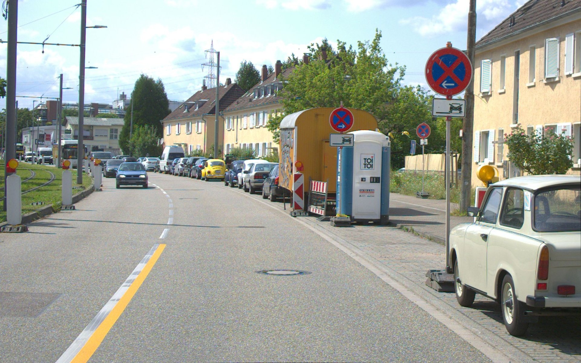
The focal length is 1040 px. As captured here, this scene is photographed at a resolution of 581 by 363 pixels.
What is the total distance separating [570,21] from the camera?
112ft

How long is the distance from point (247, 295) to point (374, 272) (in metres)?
3.15

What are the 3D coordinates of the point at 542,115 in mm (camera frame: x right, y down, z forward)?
(9130, -2226, 37354)

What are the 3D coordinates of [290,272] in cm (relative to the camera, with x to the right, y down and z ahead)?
(3, 133, 1461)

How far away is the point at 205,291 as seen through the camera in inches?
491

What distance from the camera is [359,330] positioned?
9.61 meters

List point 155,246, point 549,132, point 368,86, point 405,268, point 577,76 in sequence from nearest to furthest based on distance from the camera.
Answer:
1. point 405,268
2. point 155,246
3. point 577,76
4. point 549,132
5. point 368,86

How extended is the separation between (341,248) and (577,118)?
17.7 m

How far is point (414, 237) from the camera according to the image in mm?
21453

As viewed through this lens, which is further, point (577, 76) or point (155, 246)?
point (577, 76)

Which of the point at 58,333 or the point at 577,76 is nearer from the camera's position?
the point at 58,333

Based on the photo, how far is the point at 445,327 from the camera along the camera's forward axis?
32.3 feet

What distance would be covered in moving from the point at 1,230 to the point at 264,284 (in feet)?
31.6

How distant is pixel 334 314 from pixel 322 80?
201 ft

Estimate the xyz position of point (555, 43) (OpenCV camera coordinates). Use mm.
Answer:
(9131, -4572, 35463)

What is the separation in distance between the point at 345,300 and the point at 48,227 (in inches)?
509

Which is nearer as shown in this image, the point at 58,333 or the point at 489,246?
the point at 58,333

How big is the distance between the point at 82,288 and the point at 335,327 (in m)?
4.00

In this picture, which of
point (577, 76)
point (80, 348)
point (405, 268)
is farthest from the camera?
point (577, 76)

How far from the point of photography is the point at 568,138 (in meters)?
31.4

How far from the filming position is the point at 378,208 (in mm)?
25509

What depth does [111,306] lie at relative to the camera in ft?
36.3

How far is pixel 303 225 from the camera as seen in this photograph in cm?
2505
